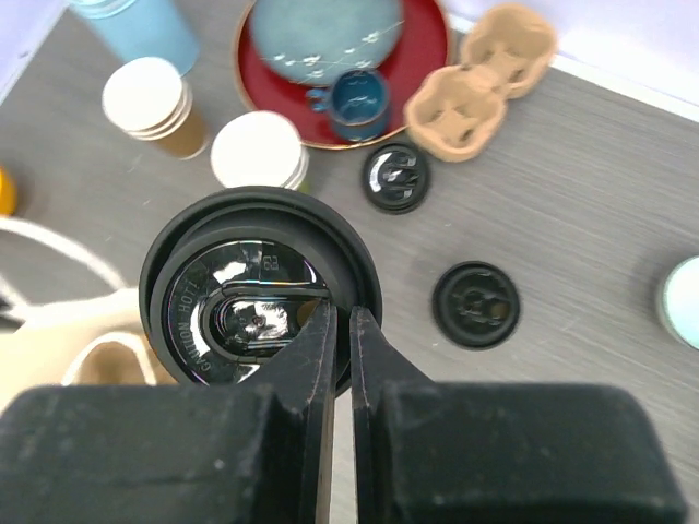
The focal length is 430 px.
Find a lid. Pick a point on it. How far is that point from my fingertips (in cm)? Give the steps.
Where the fingertips would meet: at (343, 313), depth ≈ 14.9 cm
Lid: at (474, 299), depth ≈ 41.3 cm
Forward = object depth - fingertip depth = 41.3 - 14.9 = 26.4 cm
Right of the fingertips ≈ 12.2 cm
Down from the fingertips ≈ 1.9 cm
Total distance = √(forward² + right² + down²) = √(26.4² + 12.2² + 1.9²) = 29.1 cm
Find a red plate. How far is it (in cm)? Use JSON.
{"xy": [423, 48], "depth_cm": 59.2}
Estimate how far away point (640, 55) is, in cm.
54.0
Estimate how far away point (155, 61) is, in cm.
49.3
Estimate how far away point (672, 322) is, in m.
0.456
